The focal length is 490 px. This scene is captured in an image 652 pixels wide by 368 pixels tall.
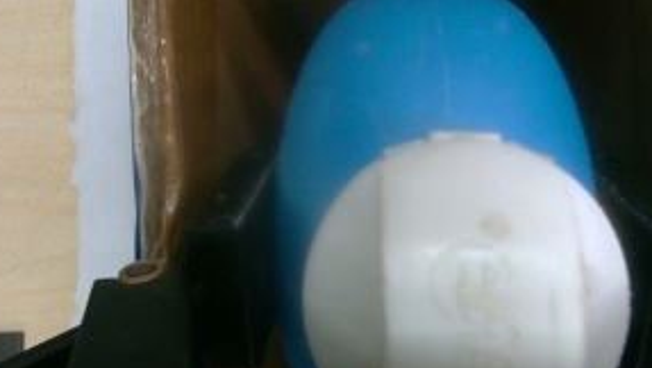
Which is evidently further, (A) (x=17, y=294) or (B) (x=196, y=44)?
(A) (x=17, y=294)

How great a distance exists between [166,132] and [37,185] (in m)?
0.231

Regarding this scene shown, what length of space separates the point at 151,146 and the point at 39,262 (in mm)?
233

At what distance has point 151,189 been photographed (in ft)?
0.255

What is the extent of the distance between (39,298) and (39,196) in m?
0.055

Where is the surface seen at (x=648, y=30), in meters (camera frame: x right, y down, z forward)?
(0.065, -0.031, 0.091)

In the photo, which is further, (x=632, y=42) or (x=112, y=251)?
(x=112, y=251)

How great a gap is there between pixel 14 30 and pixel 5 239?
4.52 inches

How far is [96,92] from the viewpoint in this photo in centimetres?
26.9

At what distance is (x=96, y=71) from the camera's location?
0.268 metres

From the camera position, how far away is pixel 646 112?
8.5 cm

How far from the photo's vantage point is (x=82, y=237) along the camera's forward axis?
274 millimetres

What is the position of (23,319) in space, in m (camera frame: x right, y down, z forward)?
(-0.160, 0.072, 0.283)

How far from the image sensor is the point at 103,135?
10.57 inches

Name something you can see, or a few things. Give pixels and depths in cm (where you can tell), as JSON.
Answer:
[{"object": "white cap", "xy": [439, 230]}, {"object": "open cardboard box", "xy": [235, 26], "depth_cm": 12.0}]

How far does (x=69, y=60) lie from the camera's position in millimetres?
278

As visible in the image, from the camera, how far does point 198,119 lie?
99 mm

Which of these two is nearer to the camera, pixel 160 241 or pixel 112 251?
pixel 160 241
